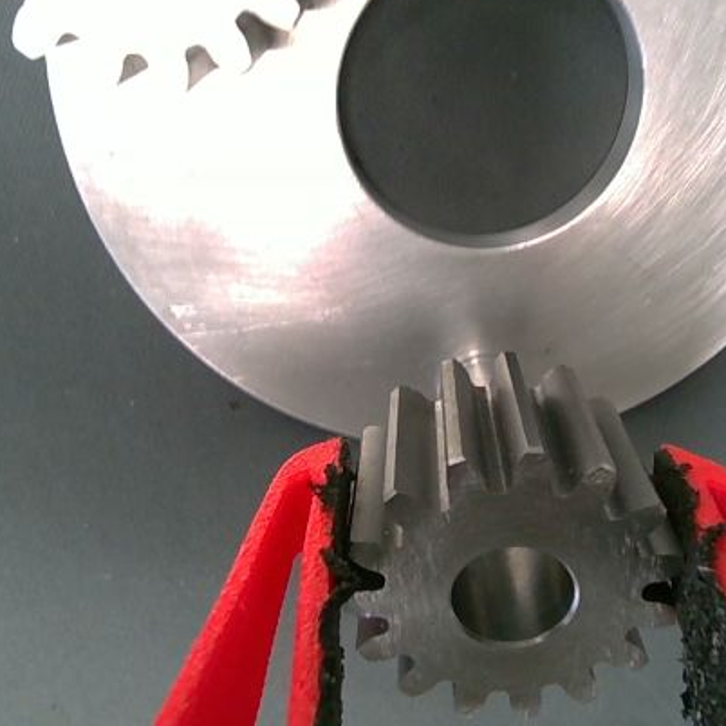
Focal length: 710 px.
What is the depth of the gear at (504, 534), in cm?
8.6
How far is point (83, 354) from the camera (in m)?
0.132
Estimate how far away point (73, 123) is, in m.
0.109
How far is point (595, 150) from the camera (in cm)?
12.8
